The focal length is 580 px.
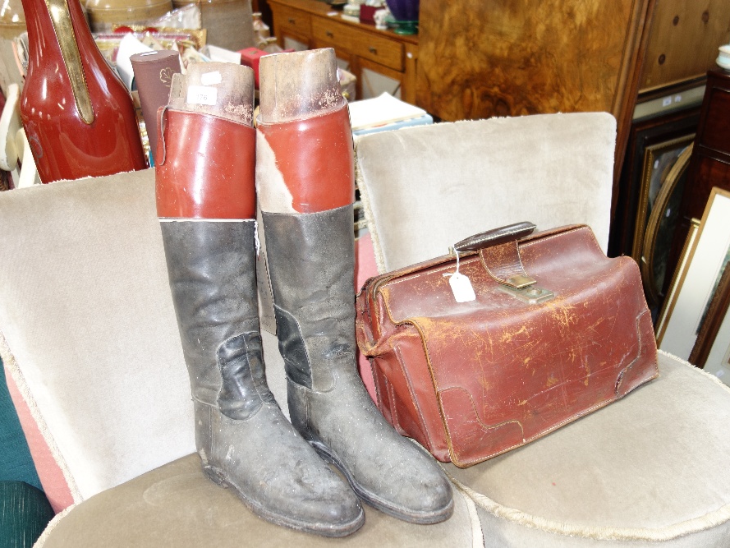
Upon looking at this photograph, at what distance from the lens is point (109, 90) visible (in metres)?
0.95

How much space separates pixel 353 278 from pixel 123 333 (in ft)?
1.15

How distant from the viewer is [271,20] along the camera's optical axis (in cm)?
394

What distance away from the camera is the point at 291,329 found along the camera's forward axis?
0.87 metres

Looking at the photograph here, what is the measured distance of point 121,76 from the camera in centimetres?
121

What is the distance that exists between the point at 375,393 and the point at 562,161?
0.59 meters

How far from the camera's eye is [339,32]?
9.99ft

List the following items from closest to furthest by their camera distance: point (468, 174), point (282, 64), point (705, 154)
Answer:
point (282, 64) → point (468, 174) → point (705, 154)

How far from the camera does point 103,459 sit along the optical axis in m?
0.88

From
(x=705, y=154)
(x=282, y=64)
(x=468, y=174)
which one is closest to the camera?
(x=282, y=64)

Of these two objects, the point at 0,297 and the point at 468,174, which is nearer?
the point at 0,297

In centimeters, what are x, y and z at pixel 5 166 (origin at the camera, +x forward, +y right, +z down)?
(147, -90, -27)

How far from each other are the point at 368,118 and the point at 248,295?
58 centimetres

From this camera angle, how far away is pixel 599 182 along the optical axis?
1.20 m

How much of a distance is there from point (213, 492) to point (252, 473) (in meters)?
0.09

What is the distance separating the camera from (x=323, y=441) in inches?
34.5

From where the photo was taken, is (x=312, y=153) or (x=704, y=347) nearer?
(x=312, y=153)

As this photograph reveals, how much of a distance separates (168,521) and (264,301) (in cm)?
35

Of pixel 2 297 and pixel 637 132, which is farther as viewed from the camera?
pixel 637 132

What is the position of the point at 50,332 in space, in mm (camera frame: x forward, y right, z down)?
(812, -434, 81)

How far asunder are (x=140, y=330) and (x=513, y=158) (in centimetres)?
74

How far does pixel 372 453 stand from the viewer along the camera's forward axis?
0.82m

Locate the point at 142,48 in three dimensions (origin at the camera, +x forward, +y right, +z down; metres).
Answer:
(1.22, -0.46, -0.47)
